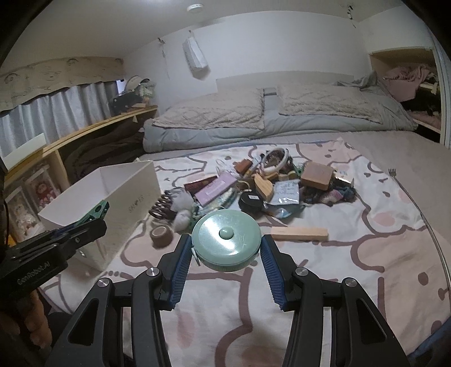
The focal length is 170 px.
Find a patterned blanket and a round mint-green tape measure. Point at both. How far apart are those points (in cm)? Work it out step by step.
Patterned blanket: at (227, 320), depth: about 16.1 cm
Round mint-green tape measure: at (227, 236), depth: about 11.5 cm
Difference across the image: about 11.5 cm
Depth difference = 16.1 - 11.5 = 4.6 cm
Distance = sqrt(difference across the image^2 + depth difference^2) = sqrt(11.5^2 + 4.6^2) = 12.4 cm
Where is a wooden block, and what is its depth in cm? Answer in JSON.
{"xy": [282, 233], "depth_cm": 26.8}
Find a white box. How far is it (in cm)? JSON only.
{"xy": [130, 187], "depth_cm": 36.4}
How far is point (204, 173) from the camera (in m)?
0.573
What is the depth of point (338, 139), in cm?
55.8
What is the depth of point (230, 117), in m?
0.931
